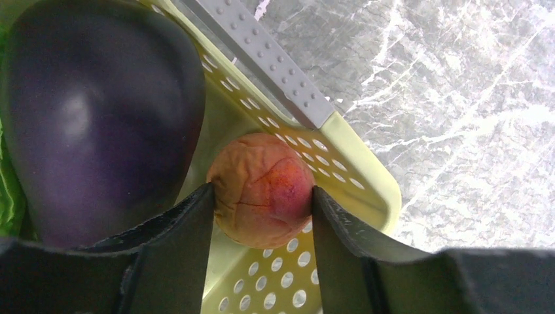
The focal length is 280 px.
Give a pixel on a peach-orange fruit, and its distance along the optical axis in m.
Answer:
[262,170], 0.132 m

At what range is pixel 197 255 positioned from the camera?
0.366ft

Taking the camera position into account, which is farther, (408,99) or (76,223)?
(408,99)

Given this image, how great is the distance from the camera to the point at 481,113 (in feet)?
0.845

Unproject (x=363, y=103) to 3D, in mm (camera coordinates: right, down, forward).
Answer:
(66, -42, 213)

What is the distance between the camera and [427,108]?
0.235 meters

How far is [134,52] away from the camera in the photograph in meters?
0.097

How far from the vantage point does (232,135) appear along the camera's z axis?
18.3cm

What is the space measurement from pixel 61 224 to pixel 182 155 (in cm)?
5.2

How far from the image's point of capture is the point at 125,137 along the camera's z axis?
9.9 centimetres

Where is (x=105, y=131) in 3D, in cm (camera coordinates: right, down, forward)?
(-5.9, -0.9, 9.6)

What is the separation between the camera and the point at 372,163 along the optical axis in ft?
0.400

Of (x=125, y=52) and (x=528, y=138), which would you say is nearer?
(x=125, y=52)

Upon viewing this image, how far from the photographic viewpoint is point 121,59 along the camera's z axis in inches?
3.74

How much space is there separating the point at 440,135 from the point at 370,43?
10.7cm

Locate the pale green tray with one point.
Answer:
(357, 164)

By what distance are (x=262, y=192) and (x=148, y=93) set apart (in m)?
0.063

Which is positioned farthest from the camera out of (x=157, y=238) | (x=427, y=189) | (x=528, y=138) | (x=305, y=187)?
(x=528, y=138)

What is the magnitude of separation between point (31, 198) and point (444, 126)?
0.280m
